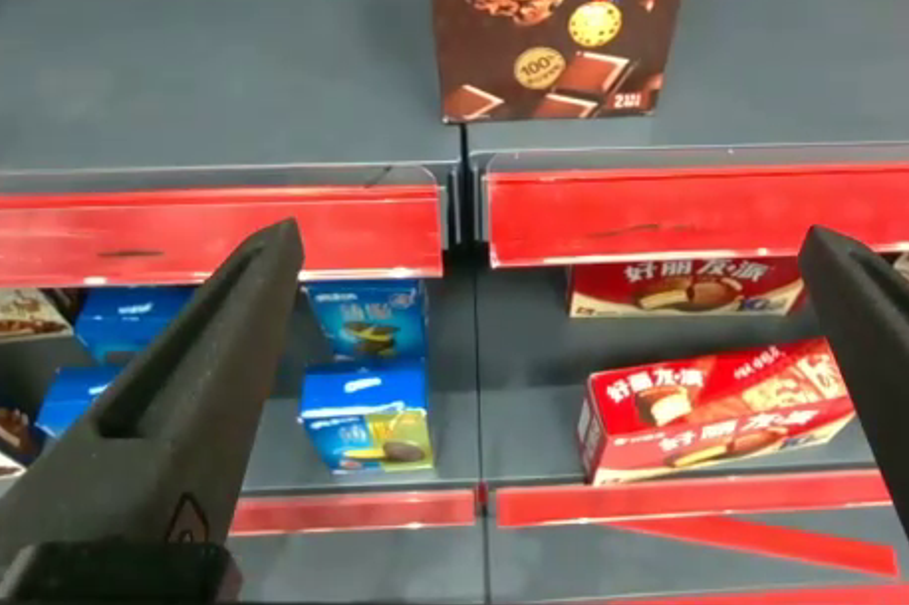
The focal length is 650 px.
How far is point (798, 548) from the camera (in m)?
0.886
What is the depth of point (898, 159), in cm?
27.6
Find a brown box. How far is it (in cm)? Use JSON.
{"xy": [560, 6], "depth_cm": 24.7}
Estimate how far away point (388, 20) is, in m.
0.323
